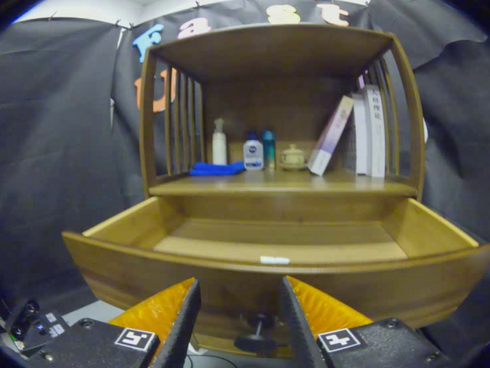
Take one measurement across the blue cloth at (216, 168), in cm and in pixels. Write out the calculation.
True span ≈ 14.6 cm
Endpoints: (193, 168), (244, 168)
Span in the image = 244 - 193 = 51 px
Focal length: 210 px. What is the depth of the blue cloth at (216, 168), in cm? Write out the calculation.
Distance = focal length × true span / span in the image = 210 × 14.6 / 51 = 60.1 cm
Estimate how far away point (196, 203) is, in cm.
49.6
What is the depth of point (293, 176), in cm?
49.8
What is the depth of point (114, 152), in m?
1.066
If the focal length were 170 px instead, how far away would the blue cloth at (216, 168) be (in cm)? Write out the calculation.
Distance = focal length × true span / span in the image = 170 × 14.6 / 51 = 48.7 cm
